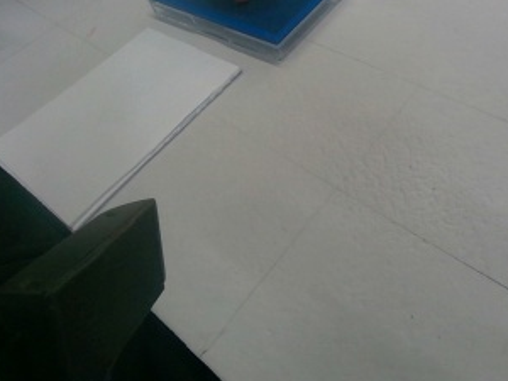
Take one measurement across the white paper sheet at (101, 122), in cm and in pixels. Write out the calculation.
Real size ≈ 14.8 cm
Endpoints: (30, 191), (183, 44)
Size in pixels = √((183 − 30)² + (191 − 44)²) = 212 px
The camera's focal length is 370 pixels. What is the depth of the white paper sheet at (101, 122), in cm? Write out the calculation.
Distance = focal length × real size / size in pixels = 370 × 14.8 / 212 = 25.8 cm
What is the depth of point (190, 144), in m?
0.233
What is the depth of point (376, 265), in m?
0.182
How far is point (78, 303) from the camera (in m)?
0.060
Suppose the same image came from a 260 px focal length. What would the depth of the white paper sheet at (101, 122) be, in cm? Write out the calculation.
Distance = focal length × real size / size in pixels = 260 × 14.8 / 212 = 18.2 cm
